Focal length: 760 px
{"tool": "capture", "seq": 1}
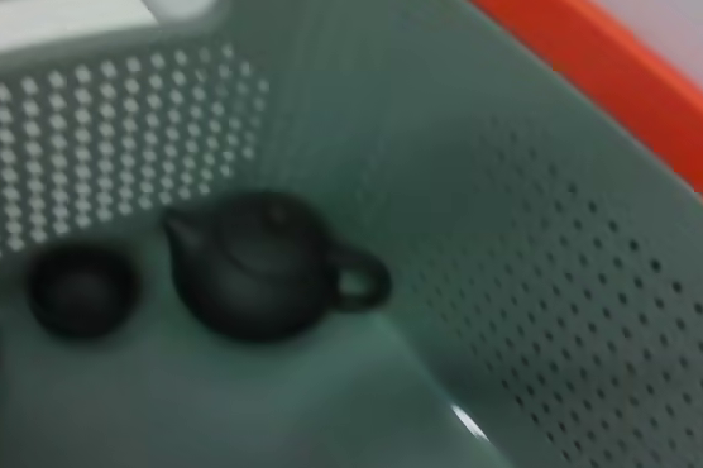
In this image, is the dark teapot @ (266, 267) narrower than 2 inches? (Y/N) N
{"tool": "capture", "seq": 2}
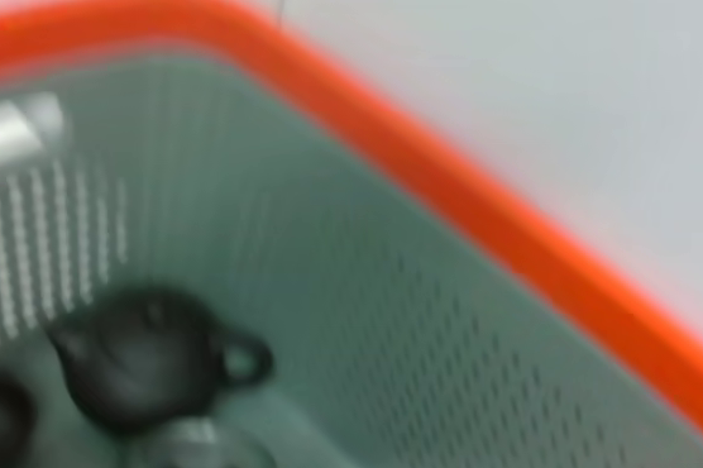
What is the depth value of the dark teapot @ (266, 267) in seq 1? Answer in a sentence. The dark teapot @ (266, 267) in seq 1 sits 13.3 inches from the camera.
